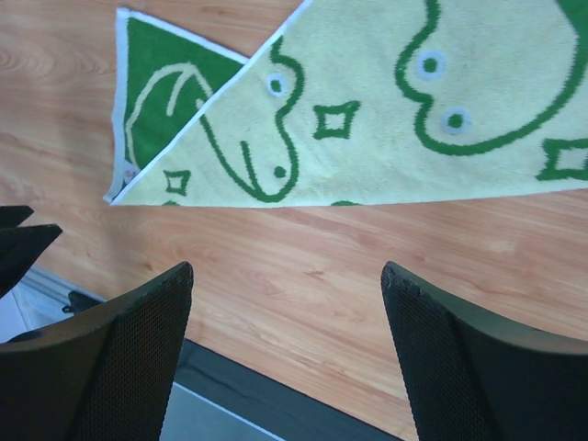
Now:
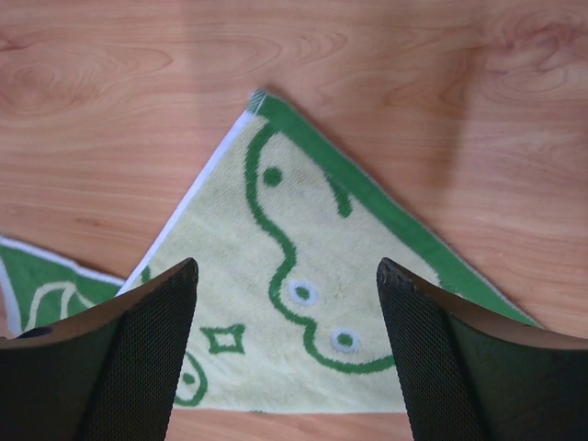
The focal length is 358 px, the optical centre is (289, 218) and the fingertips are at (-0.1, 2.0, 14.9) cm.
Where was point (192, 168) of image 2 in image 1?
out of view
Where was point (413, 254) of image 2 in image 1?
[560, 13]
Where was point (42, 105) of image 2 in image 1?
out of view
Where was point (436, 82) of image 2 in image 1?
out of view
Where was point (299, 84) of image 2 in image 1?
out of view
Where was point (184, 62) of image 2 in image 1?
out of view
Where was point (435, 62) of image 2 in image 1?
out of view
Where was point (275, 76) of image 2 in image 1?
out of view
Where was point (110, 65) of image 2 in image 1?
out of view
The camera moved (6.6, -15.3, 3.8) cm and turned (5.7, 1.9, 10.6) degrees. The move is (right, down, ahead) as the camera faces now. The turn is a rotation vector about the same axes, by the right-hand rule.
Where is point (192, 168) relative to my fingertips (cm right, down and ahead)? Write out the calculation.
Same point in image 1: out of view, so can't triangulate
Depth ≈ 21.9 cm
Right of the camera = (x - centre x) × depth / focal length = (192 - 289) × 21.9 / 358 = -5.9 cm
Down from the camera = (y - centre y) × depth / focal length = (168 - 218) × 21.9 / 358 = -3.1 cm
From the fingertips = (right, down, depth) - fingertips = (-5.9, -3.1, 21.9) - (-0.1, 2.0, 14.9) = (-5.8, -5.1, 7.0) cm
Would closing now pinch that exact spot? no
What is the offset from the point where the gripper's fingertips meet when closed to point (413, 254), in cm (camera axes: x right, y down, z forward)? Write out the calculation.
Same point in image 1: (560, 13)
Lens distortion: small
With the camera's turn undone = (560, 13) rotated by (-5.7, -1.9, -10.6) degrees = (492, 21)
Disparity in y = 21 - 254 = -233 px
Pixels from centre = 21 - 218 = -197 px
Depth = (focal length × move down - pixels from centre × move ahead) / disparity = (358 × (-15.3) - (-197) × 3.8) / (-233) = (-5477.4 - (-748.6)) / (-233) = -4728.8 / (-233) = 20.3 cm
Right of the camera = (x - centre x) × depth / focal length = (413 - 289) × 20.3 / 358 = 7.0 cm
Down from the camera = (y - centre y) × depth / focal length = (254 - 218) × 20.3 / 358 = 2.0 cm
From the fingertips = (right, down, depth) - fingertips = (7.0, 2.0, 20.3) - (-0.1, 2.0, 14.9) = (7.1, 0.0, 5.4) cm
Would closing now pinch that exact spot? no
